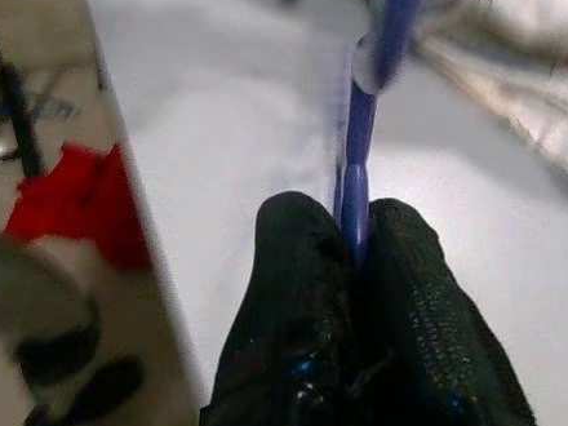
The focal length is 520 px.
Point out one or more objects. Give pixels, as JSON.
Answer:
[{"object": "hanger", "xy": [386, 61]}]

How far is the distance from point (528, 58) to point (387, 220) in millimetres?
254

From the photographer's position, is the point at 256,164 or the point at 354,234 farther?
the point at 256,164

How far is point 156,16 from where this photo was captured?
0.305 metres

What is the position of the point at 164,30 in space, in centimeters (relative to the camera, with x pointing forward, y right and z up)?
(29.9, -6.9, 10.6)

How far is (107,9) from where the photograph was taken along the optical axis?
0.300 meters

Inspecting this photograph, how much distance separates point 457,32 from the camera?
279 millimetres

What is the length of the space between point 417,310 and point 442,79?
282 millimetres

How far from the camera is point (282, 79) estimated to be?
29.5cm

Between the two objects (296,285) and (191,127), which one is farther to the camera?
(191,127)

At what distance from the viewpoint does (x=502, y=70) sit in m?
0.300

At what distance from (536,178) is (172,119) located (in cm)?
19.8

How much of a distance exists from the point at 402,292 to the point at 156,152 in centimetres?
20.2

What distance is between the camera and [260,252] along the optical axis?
7.7 centimetres

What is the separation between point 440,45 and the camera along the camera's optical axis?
0.312 m

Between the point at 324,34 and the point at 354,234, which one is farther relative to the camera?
the point at 324,34

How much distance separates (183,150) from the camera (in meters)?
0.256

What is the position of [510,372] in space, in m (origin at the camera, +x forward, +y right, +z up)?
(0.064, 0.027, -0.019)
